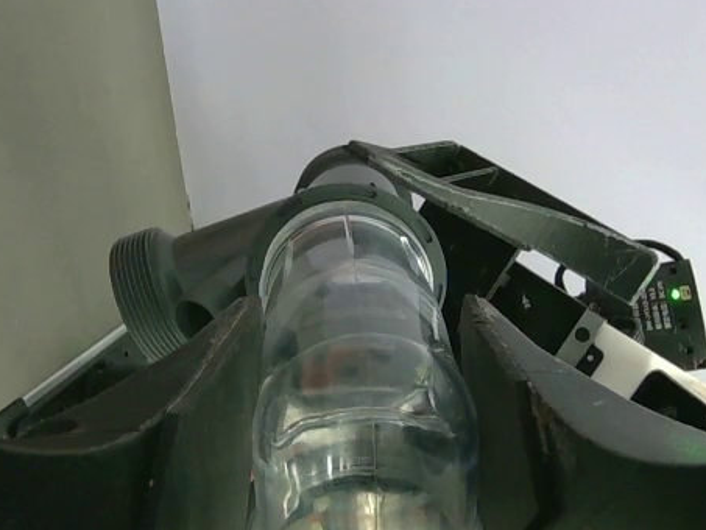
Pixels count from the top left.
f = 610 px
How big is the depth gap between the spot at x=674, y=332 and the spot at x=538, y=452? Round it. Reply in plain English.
Roughly 8 inches.
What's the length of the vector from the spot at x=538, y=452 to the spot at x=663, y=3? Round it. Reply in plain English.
Around 27 inches.
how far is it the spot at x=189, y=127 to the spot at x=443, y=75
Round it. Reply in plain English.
Looks like 13 inches.
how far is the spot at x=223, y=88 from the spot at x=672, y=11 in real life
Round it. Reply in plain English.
Estimated: 20 inches.
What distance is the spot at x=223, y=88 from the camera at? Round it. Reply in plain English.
It's roughly 30 inches from the lens.
